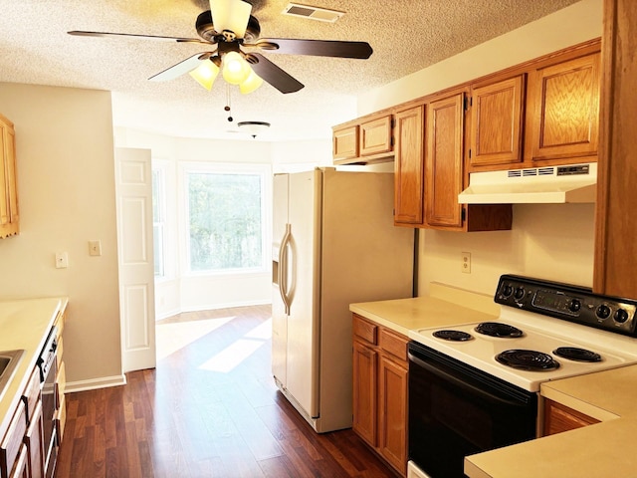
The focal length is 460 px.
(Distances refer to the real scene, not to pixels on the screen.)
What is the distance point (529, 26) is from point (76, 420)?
12.1ft

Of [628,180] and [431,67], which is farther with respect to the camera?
[431,67]

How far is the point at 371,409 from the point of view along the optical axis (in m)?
2.74

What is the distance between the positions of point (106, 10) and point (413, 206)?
192 centimetres

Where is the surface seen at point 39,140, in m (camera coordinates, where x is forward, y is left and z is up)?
(3.49, 2.10, 0.74)

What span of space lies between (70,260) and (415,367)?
110 inches

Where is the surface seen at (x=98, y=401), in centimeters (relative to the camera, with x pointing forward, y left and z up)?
(350, 167, -123)

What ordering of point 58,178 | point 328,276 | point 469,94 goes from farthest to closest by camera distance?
1. point 58,178
2. point 328,276
3. point 469,94

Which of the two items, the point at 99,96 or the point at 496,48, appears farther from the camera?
the point at 99,96

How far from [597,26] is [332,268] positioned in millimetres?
1867

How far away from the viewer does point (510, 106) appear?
217 cm

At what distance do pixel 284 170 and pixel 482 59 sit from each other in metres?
4.33

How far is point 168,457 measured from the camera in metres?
2.72

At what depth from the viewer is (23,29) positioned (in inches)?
91.8

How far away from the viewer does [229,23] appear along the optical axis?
1.68 meters

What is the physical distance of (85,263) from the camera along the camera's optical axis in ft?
12.0

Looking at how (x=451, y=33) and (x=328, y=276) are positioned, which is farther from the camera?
(x=328, y=276)

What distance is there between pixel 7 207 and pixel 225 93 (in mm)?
1762

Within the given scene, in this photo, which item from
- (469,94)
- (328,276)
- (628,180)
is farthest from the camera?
(328,276)

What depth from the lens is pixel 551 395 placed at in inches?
61.9

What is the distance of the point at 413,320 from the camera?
8.33ft

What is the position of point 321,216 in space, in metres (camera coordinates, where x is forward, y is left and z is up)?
(2.97, -0.02, 0.14)

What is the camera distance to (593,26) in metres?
2.04
